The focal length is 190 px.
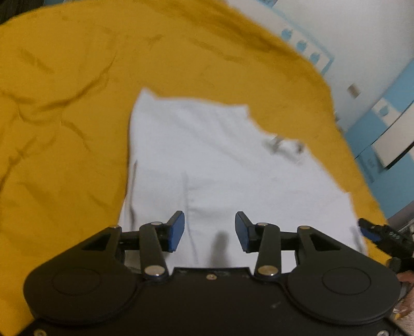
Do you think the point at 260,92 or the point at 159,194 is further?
the point at 260,92

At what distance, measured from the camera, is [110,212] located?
0.134 metres

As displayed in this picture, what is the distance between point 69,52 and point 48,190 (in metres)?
0.263

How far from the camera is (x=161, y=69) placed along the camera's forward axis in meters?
0.318

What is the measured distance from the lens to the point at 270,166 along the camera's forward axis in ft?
0.929

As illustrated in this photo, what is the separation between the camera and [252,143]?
290 millimetres

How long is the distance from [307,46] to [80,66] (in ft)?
5.921

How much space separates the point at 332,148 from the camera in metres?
0.586

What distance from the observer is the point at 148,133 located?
0.194 m

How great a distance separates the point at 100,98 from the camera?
200mm

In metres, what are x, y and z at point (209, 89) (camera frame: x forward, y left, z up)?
(0.356, 0.005, 0.157)

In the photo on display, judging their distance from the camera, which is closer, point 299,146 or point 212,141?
point 212,141

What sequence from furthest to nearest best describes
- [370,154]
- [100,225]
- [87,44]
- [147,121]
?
[370,154]
[87,44]
[147,121]
[100,225]

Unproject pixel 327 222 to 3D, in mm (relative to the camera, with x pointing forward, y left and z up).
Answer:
(278, -200, -94)

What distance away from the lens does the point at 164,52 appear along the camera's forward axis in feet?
1.262

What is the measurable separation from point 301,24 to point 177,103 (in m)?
1.713

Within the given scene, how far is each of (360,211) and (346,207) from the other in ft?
0.412
